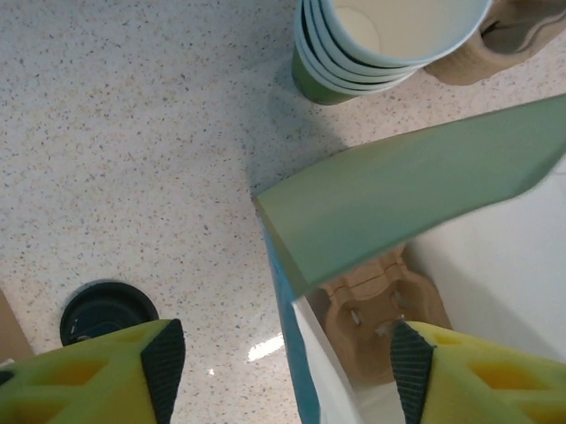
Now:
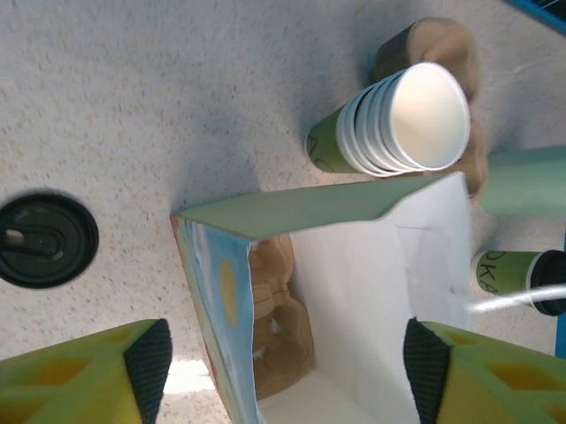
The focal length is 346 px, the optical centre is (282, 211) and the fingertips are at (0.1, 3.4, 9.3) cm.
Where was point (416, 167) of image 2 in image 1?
[418, 62]
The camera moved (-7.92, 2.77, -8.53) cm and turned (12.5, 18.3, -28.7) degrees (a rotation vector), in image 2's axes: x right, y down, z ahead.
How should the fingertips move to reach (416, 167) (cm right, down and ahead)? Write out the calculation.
Same point in image 1: (418, 62)
Lens distortion: small
Without the rotation = (418, 62) rotated by (-12.5, -18.3, 28.7) degrees = (331, 197)
Disparity in x = 331 - 416 = -85 px
Pixels from centre = 331 - 282 = 49 px
Depth = (focal length × move right - pixels from centre × move ahead) / disparity = (346 × (-7.92) - 49 × (-8.53)) / (-85) = (-2740.32 - (-417.97)) / (-85) = -2322.35 / (-85) = 27.3 cm
Right of the camera = (x - centre x) × depth / focal length = (416 - 282) × 27.3 / 346 = 10.6 cm
Down from the camera = (y - centre y) × depth / focal length = (167 - 211) × 27.3 / 346 = -3.5 cm
From the fingertips = (right, down, depth) - fingertips = (10.6, -3.5, 27.3) - (0.1, 3.4, 9.3) = (10.5, -6.9, 18.0) cm
If I closed now, would that point be between the fingertips? no
